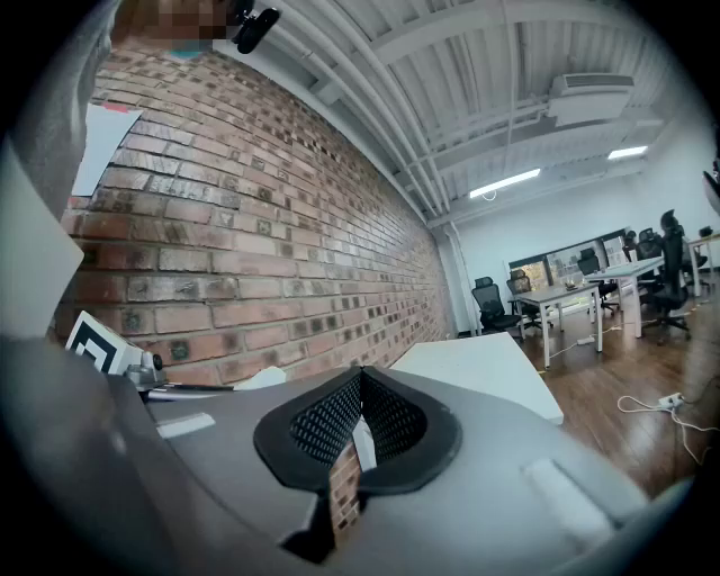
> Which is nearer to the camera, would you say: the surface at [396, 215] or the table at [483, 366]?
The table at [483, 366]
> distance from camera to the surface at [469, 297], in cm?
325.3 cm
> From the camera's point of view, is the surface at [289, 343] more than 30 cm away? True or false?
True
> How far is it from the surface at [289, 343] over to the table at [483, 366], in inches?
27.0 in
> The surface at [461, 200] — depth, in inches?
119.8 in
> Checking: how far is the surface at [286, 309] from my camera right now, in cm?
44.3 cm
